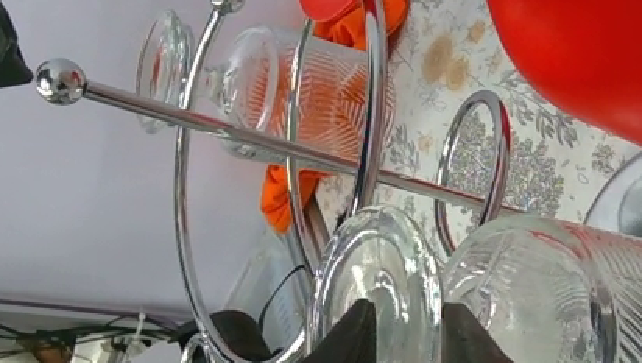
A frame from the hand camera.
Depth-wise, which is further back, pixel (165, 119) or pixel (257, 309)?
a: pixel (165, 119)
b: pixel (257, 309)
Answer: b: pixel (257, 309)
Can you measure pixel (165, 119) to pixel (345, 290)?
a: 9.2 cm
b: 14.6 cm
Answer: a: 9.2 cm
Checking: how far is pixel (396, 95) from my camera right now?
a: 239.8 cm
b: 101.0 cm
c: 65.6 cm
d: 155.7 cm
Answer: c: 65.6 cm
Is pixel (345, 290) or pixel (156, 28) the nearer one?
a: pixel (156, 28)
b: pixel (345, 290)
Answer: b: pixel (345, 290)
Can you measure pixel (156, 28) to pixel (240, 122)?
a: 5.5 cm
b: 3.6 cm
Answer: a: 5.5 cm
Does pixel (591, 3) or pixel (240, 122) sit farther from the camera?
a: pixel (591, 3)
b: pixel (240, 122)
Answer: b: pixel (240, 122)
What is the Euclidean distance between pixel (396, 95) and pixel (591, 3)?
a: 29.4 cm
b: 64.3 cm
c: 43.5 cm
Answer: c: 43.5 cm
